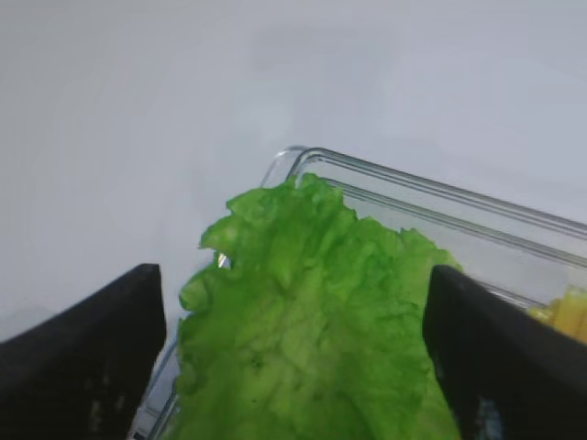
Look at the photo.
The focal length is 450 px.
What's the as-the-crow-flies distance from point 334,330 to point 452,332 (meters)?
0.073 meters.

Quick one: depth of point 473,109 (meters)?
0.256 meters.

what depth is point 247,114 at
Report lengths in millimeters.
287 millimeters.

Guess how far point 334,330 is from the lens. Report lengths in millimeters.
170 millimeters.

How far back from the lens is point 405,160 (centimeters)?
25.0 centimeters.

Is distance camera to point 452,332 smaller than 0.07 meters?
No.

